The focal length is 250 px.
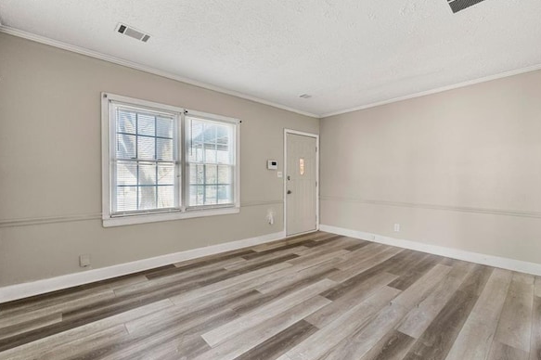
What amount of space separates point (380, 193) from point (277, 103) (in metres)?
2.67

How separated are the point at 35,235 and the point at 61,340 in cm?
131

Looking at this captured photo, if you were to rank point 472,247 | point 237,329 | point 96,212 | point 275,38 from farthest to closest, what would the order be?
point 472,247 > point 96,212 > point 275,38 > point 237,329

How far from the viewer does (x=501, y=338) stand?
1.97m

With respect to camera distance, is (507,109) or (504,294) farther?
(507,109)

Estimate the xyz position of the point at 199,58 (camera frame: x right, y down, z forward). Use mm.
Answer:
(-867, -1501, 3112)

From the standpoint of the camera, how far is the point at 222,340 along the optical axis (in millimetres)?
1987

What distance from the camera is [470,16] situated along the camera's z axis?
2.16 metres

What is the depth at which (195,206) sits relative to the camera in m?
3.92

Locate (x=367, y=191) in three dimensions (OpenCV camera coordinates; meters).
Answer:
(1.95, 0.23, 4.99)

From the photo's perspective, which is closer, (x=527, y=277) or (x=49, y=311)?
(x=49, y=311)

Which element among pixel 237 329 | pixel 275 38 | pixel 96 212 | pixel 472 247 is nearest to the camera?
pixel 237 329

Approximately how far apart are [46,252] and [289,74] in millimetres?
3597

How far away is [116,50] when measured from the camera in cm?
295

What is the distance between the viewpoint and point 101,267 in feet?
10.2

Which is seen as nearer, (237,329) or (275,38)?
(237,329)

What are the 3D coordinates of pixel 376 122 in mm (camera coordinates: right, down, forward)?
(2078, -1141, 4835)

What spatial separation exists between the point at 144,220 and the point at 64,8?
2.34 metres

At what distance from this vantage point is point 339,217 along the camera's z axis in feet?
18.0

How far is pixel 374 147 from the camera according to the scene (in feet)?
16.0

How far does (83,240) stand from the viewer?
3.01m

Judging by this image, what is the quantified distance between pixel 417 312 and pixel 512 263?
85.3 inches

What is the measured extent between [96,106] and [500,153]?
5.37m
